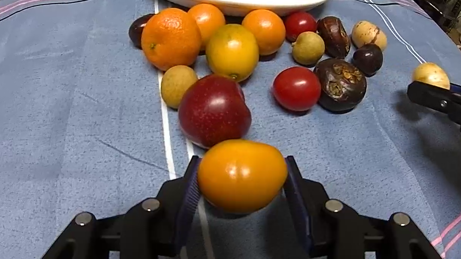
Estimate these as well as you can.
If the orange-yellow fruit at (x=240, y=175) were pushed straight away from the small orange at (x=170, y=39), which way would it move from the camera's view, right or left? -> right
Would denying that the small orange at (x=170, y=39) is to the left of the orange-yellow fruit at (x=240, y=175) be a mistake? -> yes
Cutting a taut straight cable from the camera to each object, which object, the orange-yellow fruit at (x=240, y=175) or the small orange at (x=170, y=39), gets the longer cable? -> the small orange
